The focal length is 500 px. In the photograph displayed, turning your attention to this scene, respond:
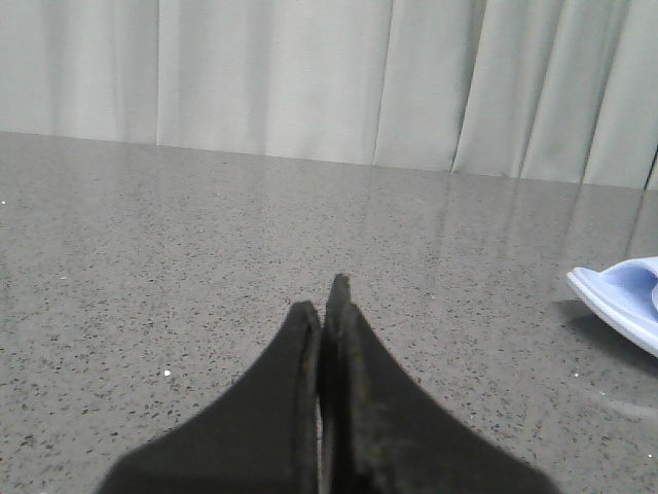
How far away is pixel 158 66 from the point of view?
0.693 meters

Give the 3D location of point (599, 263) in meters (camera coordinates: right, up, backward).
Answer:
(0.241, -0.036, -0.454)

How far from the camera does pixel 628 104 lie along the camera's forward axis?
0.717 metres

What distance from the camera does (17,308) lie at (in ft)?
0.995

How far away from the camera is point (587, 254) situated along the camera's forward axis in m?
0.471

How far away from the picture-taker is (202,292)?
34.0cm

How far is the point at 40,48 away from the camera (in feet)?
2.242

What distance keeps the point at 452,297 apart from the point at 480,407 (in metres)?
0.115

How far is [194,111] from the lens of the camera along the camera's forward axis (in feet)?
2.352

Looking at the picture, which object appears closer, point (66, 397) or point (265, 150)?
point (66, 397)

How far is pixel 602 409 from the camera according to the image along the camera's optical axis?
263 mm

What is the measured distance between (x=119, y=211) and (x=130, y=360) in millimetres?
239

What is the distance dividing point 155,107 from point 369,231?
40.3cm

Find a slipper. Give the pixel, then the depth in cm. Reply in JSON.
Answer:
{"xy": [622, 297], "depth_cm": 33.6}

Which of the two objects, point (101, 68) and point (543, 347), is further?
point (101, 68)

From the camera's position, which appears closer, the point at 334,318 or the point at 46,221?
the point at 334,318

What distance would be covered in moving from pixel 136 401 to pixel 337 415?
178 millimetres

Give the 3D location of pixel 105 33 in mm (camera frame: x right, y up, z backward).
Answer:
(-299, 254, -677)
